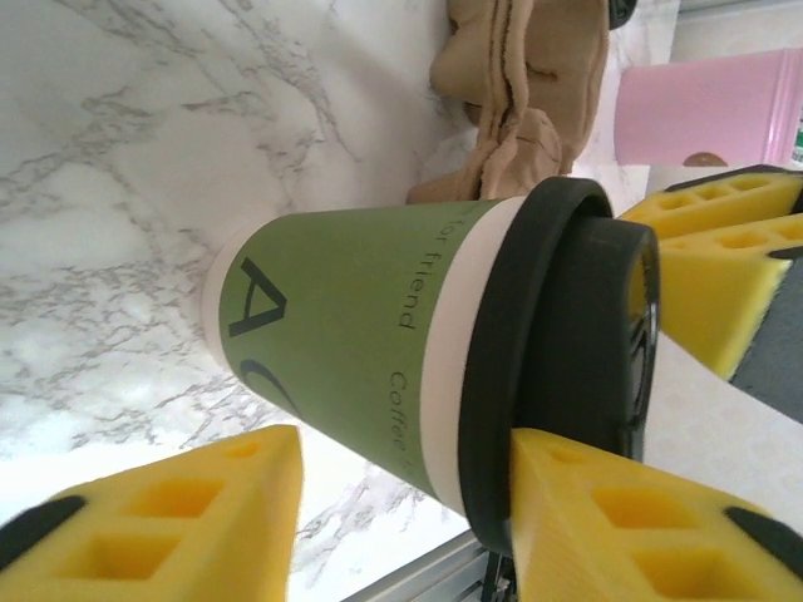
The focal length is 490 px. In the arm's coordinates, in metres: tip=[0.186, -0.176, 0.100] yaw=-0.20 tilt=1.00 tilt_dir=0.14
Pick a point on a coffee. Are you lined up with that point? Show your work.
Coffee: at (351, 326)
Going straight down, the gripper lands at: (404, 451)
Gap right in the picture: about 0.009 m (as if seen from straight overhead; perspective puts the point's pixel left of the landing spot)
Gap up in the picture: about 0.019 m
Picture right, in the arm's axes = (cos(yaw), sin(yaw)) = (cos(-0.20), sin(-0.20)) = (0.980, -0.199)
Picture up, in the arm's axes = (-sin(yaw), cos(yaw)) = (0.199, 0.980)
Move = gap right * picture right + gap up * picture up = 0.009 * (0.980, -0.199) + 0.019 * (0.199, 0.980) = (0.013, 0.017) m
Target = tip + move = (0.186, -0.176) + (0.013, 0.017) = (0.199, -0.159) m
Length of the move = sqrt(0.013^2 + 0.017^2) = 0.021 m
Lined up (within 0.02 m)? 0.021 >= 0.02, so no
